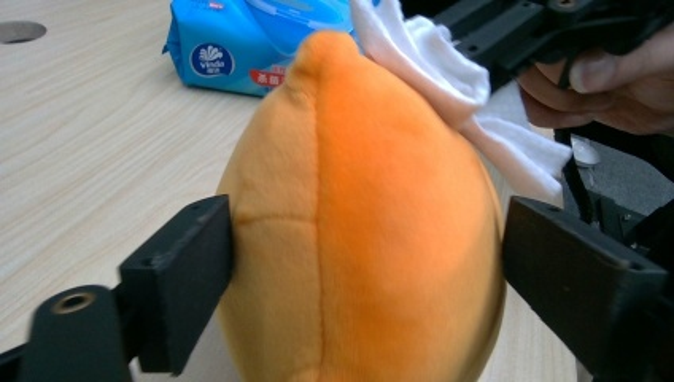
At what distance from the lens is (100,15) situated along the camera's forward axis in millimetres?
372

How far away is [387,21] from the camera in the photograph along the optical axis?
0.098 metres

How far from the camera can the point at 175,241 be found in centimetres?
6.8

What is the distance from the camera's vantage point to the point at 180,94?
0.978 ft

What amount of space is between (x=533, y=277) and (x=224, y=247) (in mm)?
78

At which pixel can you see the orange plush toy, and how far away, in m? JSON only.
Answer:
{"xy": [356, 222], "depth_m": 0.075}

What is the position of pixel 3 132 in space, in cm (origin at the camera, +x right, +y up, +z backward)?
(-23.3, 4.1, -24.0)

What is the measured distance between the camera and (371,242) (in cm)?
7.4

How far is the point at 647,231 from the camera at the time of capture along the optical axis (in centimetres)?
112.7

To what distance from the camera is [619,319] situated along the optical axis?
64 millimetres

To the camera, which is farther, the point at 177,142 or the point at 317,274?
the point at 177,142

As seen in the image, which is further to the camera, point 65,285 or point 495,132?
point 65,285

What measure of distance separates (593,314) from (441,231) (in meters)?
0.033

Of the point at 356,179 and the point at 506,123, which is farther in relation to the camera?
the point at 506,123

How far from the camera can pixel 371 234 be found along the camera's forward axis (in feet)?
0.243

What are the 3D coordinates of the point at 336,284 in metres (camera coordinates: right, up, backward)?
(0.000, -0.020, -0.075)

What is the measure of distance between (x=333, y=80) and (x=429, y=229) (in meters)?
0.040

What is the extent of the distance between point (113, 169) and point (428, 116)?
225 mm
